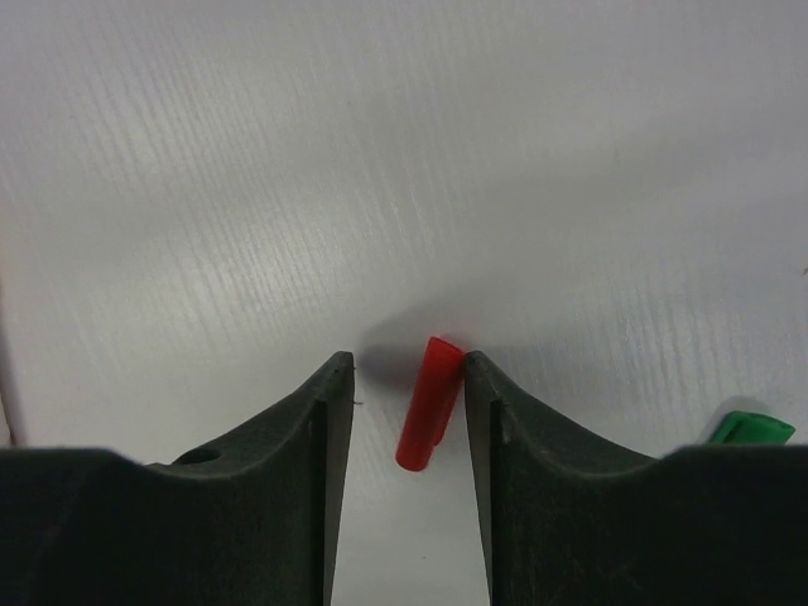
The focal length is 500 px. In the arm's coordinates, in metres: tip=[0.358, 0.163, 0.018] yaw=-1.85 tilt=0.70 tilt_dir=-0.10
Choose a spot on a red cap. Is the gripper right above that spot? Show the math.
Red cap: at (438, 381)
Going straight down, the gripper lands at: (410, 358)
Gap right in the image ≈ 0.009 m
Gap up in the image ≈ -0.005 m
Image right, in the arm's axes = (cos(yaw), sin(yaw)) = (cos(-1.85), sin(-1.85)) = (-0.276, -0.961)
Image up, in the arm's axes = (-sin(yaw), cos(yaw)) = (0.961, -0.276)
Move = gap right * image right + gap up * image up = 0.009 * (-0.276, -0.961) + (-0.005) * (0.961, -0.276) = (-0.007, -0.007) m
New position = tip + move = (0.358, 0.163) + (-0.007, -0.007) = (0.351, 0.156) m
Length of the move = sqrt((-0.007)^2 + (-0.007)^2) = 0.010 m
Lined up (within 0.02 m)? 0.010 < 0.02, so yes
